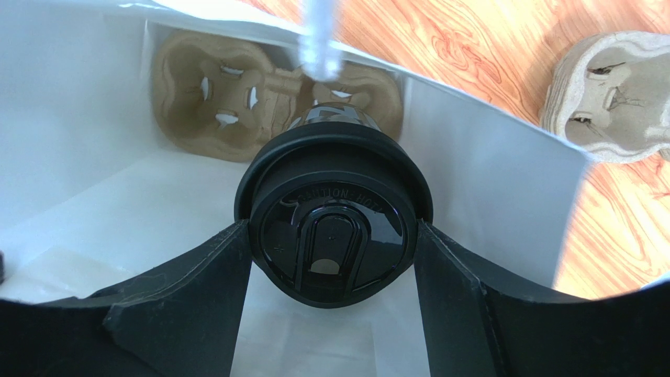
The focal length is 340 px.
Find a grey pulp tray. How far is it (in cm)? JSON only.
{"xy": [613, 86], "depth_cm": 31.4}
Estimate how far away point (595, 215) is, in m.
0.39
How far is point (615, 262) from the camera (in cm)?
41.8
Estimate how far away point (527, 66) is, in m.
0.33
